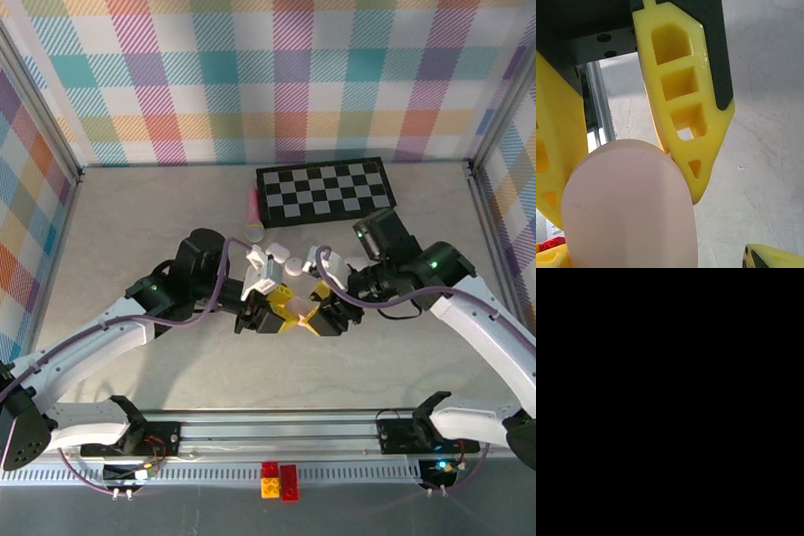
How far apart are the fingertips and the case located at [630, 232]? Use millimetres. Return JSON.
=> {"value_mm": 23}
